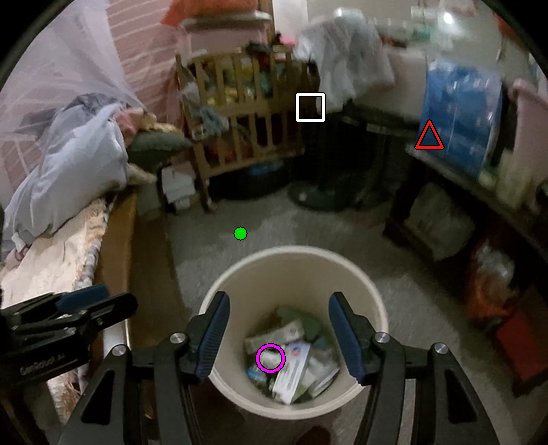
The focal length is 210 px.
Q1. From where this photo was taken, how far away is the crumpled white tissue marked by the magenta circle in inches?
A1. 15.4

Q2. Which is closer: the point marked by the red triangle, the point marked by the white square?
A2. point marked by the red triangle

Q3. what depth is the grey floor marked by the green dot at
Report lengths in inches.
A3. 37.7

